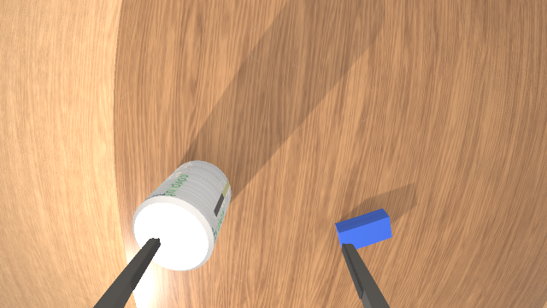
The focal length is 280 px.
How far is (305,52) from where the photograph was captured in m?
0.28

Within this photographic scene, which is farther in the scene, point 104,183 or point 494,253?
point 104,183

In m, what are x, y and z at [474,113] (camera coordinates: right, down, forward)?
(0.257, -0.052, 0.296)

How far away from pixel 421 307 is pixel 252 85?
1.415 feet

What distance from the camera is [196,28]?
0.903ft

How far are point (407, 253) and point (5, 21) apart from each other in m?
2.07

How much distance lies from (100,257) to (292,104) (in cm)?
158.3

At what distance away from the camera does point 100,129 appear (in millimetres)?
1147

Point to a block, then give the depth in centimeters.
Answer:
(365,229), 30.9 centimeters

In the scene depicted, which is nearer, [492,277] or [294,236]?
[294,236]

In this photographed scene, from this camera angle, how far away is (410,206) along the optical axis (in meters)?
0.33

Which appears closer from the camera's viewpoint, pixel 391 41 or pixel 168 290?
pixel 391 41

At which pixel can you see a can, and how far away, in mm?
(185, 216), 209 mm

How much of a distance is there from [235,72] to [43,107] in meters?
1.43

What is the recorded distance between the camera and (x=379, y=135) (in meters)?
0.30

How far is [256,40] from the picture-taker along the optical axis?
27.9cm

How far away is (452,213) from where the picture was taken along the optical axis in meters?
0.33

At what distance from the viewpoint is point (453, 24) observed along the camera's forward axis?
0.27 m

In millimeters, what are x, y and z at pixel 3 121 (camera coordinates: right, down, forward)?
(-1619, -192, 1129)
